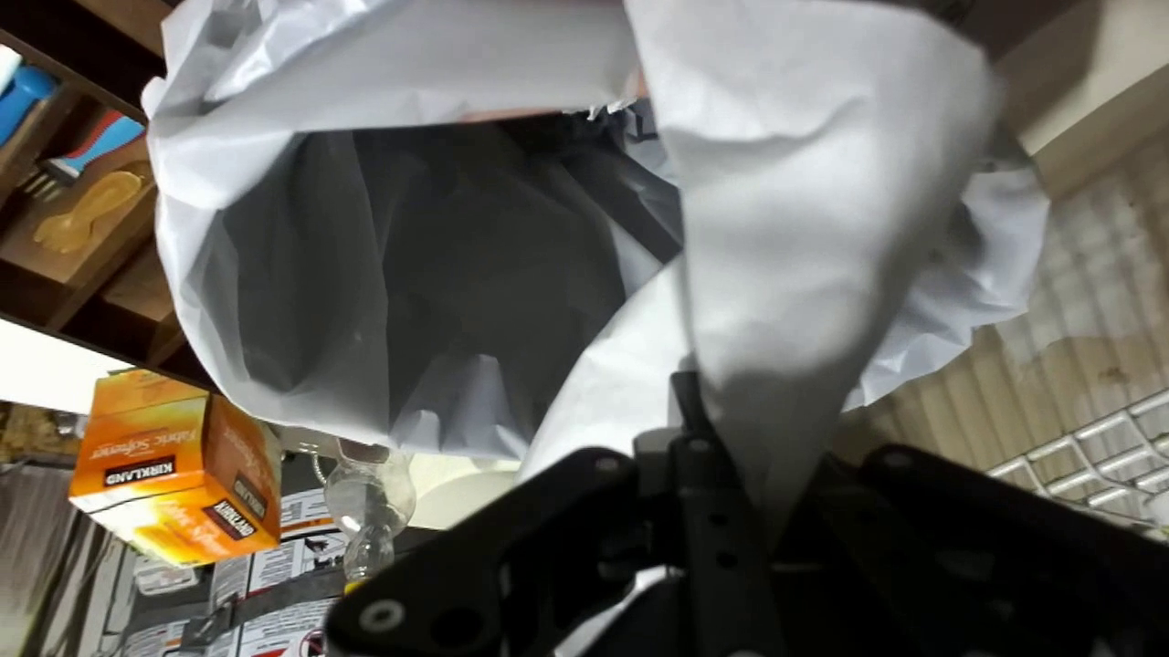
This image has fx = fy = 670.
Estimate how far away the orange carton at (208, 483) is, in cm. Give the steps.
True span ≈ 19.0 cm
Edges: (82, 440), (280, 508)
Span in pixels = √((280 − 82)² + (508 − 440)²) = 209 px
Depth = focal length × true span / span in pixels = 670 × 19.0 / 209 = 60.9 cm
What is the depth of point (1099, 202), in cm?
64.6
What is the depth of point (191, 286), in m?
0.175
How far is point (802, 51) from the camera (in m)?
0.148
